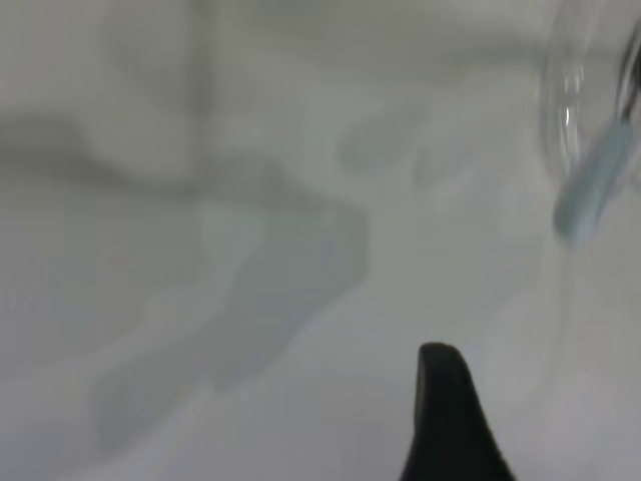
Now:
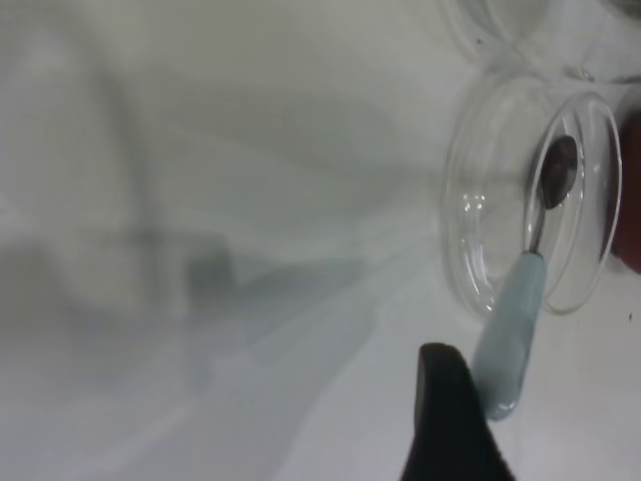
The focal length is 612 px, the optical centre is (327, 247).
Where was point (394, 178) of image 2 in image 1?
[504, 44]
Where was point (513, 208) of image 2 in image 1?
[609, 85]
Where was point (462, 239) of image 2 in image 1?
[558, 109]
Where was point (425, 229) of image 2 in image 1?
[526, 95]
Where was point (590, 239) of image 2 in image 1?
out of view
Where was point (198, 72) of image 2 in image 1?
out of view
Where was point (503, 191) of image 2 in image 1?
[601, 68]
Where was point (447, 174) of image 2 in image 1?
[551, 45]
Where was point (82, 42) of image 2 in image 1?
out of view
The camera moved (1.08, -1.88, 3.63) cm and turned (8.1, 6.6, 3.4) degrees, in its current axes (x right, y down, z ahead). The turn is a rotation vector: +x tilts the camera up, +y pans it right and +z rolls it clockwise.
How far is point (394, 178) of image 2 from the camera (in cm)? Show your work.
Match in image 1: (504, 44)
Lens distortion: small
Corrected for the turn = (504, 44) rotated by (-8.1, -6.6, -3.4) degrees = (416, 133)
Shift in y = 133 − 178 = -45 px
Pixels from centre = 133 − 247 = -114 px
Depth = (focal length × move down − pixels from centre × move ahead) ÷ shift = (612 × (-1.88) − (-114) × 3.63) ÷ (-45) = (-1150.56 − (-413.82)) ÷ (-45) = -736.74 ÷ (-45) = 16.4 cm
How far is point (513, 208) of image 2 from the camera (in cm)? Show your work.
Match in image 1: (609, 85)
Lens distortion: small
Corrected for the turn = (609, 85) rotated by (-8.1, -6.6, -3.4) degrees = (514, 167)
Shift in y = 167 − 208 = -41 px
Pixels from centre = 167 − 247 = -80 px
Depth = (focal length × move down − pixels from centre × move ahead) ÷ shift = (612 × (-1.88) − (-80) × 3.63) ÷ (-41) = (-1150.56 − (-290.4)) ÷ (-41) = -860.16 ÷ (-41) = 21.0 cm
